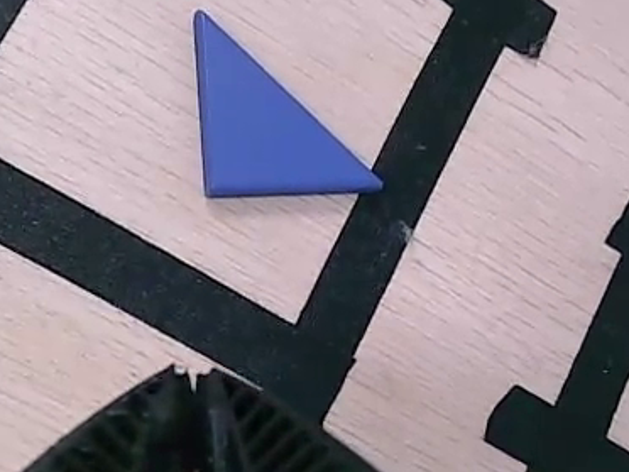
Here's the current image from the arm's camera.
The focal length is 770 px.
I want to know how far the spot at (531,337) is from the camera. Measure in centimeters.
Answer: 22.3 centimeters or so.
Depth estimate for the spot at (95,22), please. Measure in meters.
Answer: It's roughly 0.199 meters from the lens.
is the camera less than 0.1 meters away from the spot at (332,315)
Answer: no
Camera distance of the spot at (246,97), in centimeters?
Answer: Roughly 20.0 centimeters.
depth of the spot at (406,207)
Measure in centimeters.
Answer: Estimated at 21.7 centimeters.
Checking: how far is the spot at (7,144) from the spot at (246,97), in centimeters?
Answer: Approximately 6.1 centimeters.
